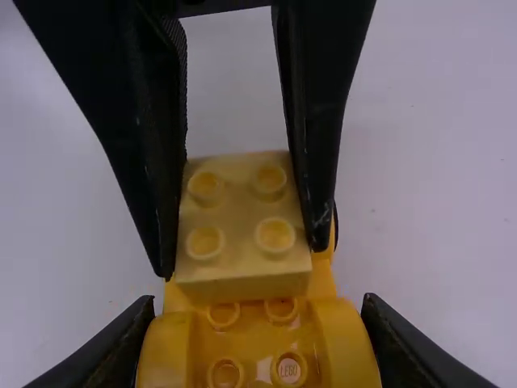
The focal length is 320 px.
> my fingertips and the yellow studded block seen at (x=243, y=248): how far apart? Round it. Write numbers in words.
One inch
